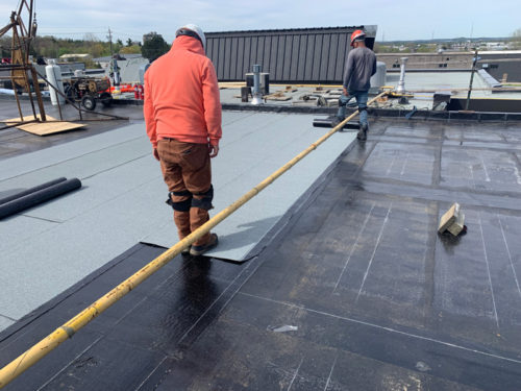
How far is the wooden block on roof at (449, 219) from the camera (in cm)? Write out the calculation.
Endpoints: (454, 202), (454, 236)
True size: about 34.2 cm
Size in pixels = 236 - 202 = 34 px
Focal length: about 360 px
Distance from the camera = focal length * true size / size in pixels = 360 * 34.2 / 34 = 362.1 cm
